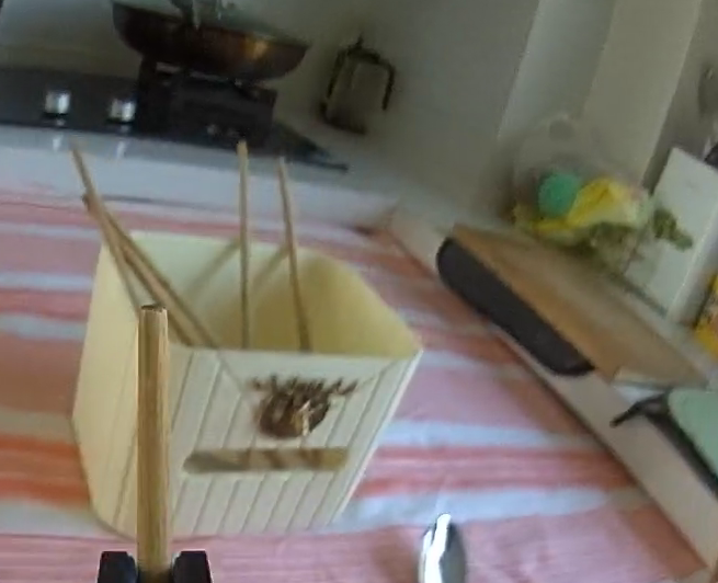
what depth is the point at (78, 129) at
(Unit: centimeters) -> Roughly 76.8 cm.
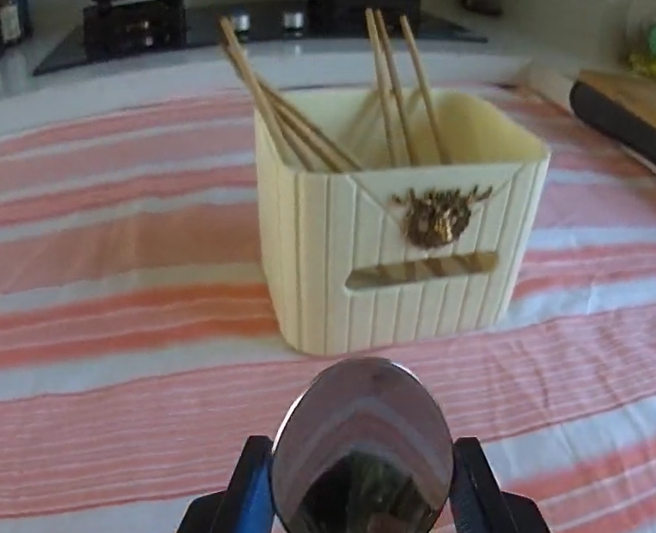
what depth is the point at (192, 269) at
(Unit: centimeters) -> Roughly 38.3 cm.
